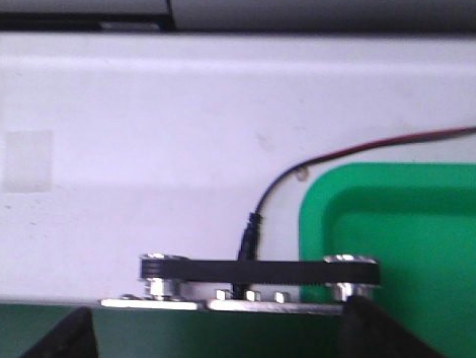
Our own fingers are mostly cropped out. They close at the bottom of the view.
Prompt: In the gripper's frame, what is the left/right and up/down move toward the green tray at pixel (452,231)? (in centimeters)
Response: Right by 13.5 centimeters and down by 4.7 centimeters

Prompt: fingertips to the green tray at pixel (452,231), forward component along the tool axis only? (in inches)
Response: 6.8 inches

